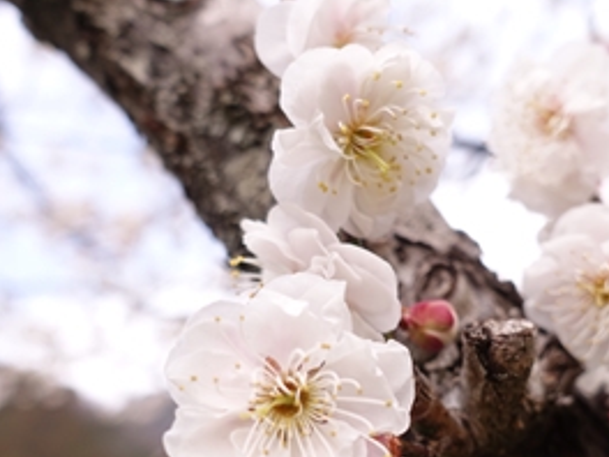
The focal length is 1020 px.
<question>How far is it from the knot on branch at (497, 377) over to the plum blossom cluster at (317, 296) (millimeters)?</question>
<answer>28 millimetres</answer>
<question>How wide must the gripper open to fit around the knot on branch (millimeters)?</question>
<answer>8 millimetres</answer>
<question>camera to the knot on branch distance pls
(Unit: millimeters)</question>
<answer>128 millimetres</answer>
